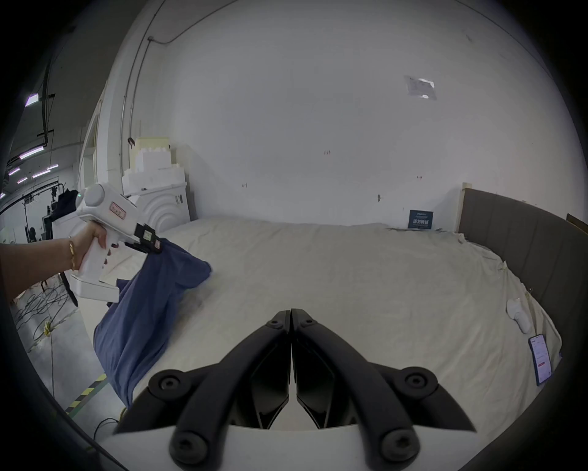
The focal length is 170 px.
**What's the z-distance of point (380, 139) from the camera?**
35.1 in

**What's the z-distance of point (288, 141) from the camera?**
42.5 in

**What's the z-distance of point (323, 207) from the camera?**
45.3 in

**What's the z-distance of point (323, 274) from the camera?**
21.3 in

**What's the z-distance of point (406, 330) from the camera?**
11.7 in

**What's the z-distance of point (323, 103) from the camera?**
36.1 in

